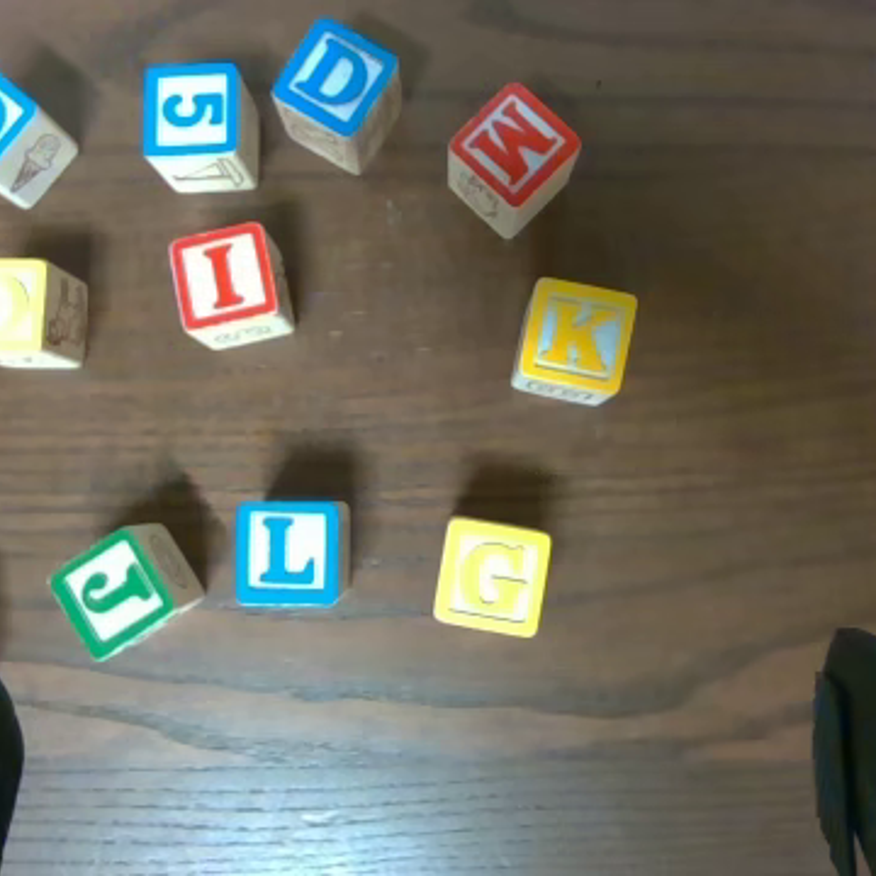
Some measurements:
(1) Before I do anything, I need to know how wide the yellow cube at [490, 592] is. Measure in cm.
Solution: 3.0
